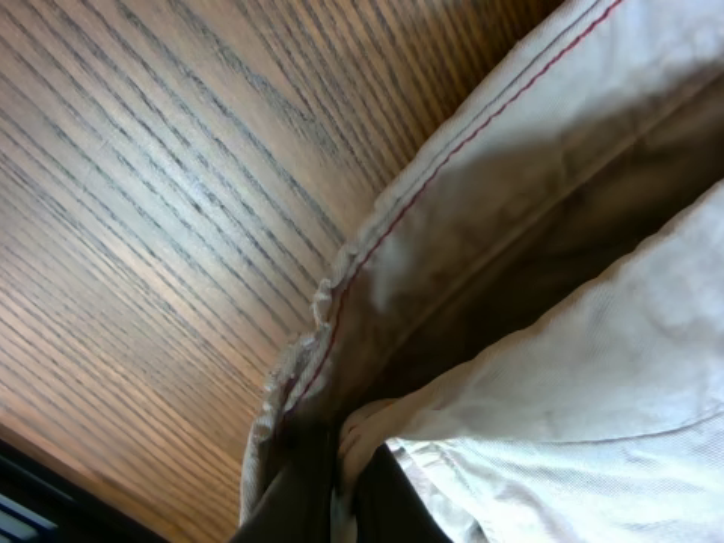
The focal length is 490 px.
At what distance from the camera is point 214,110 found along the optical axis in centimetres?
12.9

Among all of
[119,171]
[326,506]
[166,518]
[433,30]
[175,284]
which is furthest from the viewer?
[166,518]

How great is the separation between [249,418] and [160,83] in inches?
5.24

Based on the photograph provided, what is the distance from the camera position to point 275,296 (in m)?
0.164

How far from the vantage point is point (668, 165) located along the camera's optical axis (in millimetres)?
125

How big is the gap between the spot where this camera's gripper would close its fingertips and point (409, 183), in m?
0.069

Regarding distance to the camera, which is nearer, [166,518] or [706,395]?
[706,395]

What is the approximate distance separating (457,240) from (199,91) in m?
0.079

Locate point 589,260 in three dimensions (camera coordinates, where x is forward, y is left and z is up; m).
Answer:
(0.138, -0.063, 0.003)

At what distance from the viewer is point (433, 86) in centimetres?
12.4

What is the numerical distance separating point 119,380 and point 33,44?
0.404 feet

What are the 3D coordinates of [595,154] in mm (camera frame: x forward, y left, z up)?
(124, -58, 29)

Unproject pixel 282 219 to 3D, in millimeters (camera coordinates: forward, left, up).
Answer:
(147, 24, 16)

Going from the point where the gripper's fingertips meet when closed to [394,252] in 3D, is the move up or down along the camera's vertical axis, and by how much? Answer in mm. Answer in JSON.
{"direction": "up", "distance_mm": 39}

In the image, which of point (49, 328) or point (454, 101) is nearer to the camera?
point (454, 101)

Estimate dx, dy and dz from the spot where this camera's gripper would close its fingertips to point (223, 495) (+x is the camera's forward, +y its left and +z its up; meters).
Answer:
(0.139, 0.063, -0.074)

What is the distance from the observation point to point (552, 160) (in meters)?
0.125

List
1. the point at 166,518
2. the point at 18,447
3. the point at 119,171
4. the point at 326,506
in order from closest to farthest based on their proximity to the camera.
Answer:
the point at 326,506
the point at 119,171
the point at 18,447
the point at 166,518

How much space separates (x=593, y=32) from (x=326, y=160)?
70 millimetres

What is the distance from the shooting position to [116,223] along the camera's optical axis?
149mm

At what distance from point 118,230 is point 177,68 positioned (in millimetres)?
56

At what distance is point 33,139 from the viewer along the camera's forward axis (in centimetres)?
13.4

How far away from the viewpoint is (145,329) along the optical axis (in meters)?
0.174

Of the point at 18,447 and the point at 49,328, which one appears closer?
the point at 49,328

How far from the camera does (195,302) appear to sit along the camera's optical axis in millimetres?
166

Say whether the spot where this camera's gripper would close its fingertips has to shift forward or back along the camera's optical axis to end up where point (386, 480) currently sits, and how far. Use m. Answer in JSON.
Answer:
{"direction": "back", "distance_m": 0.026}

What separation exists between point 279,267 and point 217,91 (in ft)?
0.185
